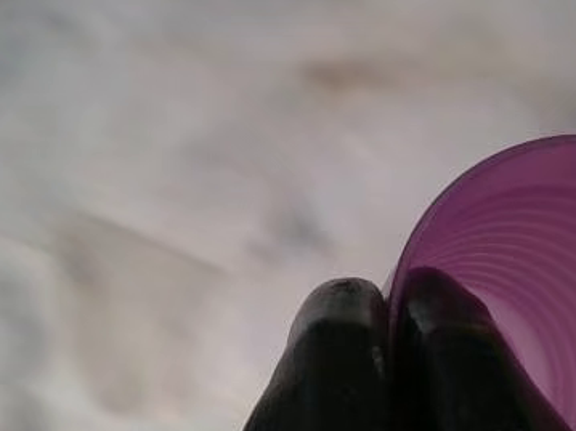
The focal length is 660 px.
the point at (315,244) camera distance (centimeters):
81.6
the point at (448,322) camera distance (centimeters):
7.1
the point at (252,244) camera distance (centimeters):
85.3
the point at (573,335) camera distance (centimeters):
14.1
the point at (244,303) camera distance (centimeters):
82.9
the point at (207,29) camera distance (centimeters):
101.2
